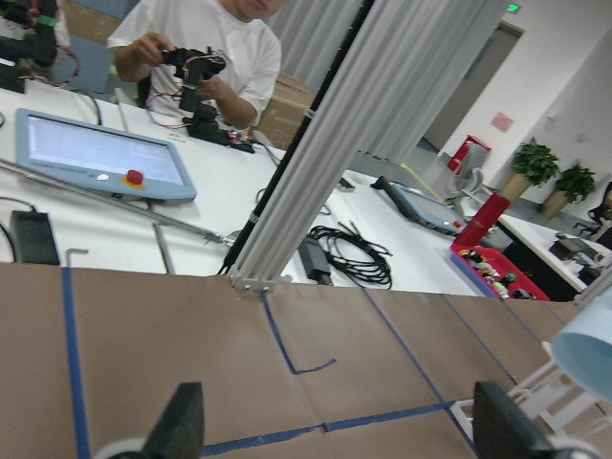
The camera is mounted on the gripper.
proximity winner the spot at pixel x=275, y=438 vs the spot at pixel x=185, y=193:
spot at pixel x=275, y=438
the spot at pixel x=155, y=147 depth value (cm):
84.2
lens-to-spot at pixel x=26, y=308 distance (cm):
41.5
